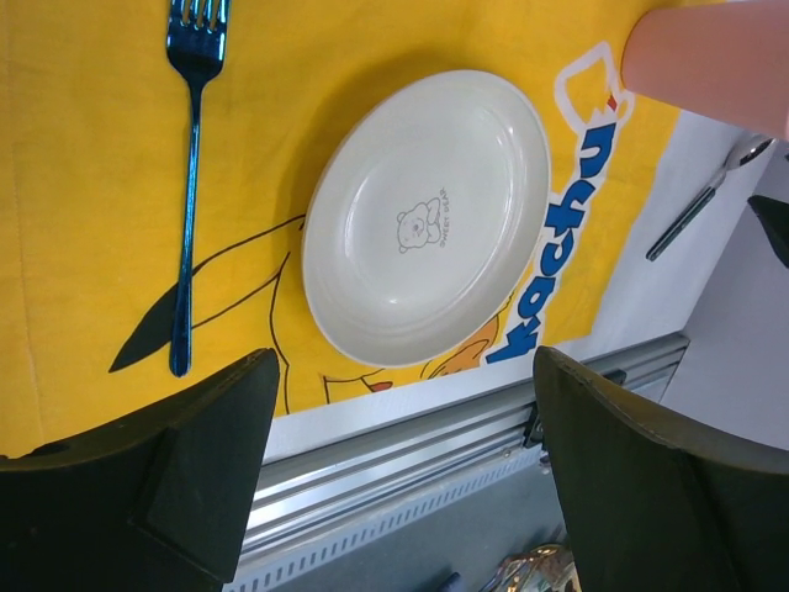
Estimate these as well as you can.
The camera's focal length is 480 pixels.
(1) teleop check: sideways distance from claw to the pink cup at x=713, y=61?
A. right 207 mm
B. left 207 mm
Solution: A
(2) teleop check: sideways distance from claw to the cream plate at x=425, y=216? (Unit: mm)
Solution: Right 14 mm.
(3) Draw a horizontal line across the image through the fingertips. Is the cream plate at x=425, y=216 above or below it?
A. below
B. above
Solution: B
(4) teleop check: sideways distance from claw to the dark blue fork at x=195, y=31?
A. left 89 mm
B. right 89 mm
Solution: A
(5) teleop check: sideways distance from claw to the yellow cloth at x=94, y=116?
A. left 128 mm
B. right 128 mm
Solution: A
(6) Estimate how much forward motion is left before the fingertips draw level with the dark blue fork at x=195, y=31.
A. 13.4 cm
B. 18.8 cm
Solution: A
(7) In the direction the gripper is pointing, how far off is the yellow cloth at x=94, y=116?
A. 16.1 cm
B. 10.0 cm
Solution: B
